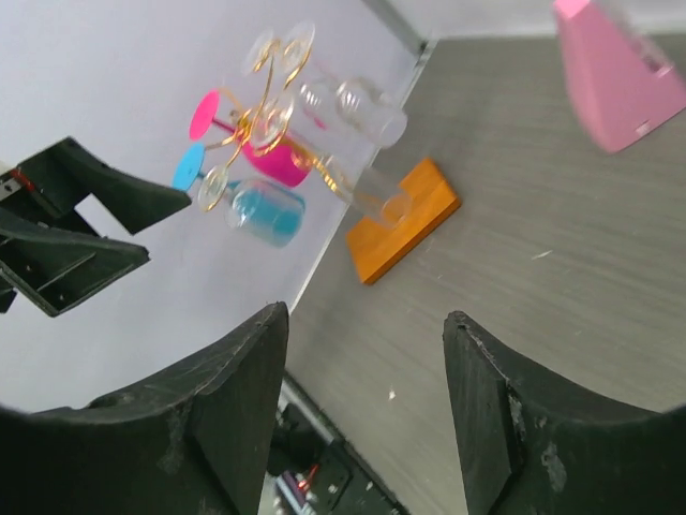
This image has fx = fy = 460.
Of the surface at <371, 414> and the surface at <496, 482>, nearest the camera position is the surface at <496, 482>.
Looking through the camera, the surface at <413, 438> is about 63 centimetres away.
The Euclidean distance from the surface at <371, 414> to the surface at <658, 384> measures 39 centimetres.
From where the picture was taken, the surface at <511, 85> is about 73 centimetres away.
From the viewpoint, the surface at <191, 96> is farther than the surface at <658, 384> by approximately 35 centimetres.
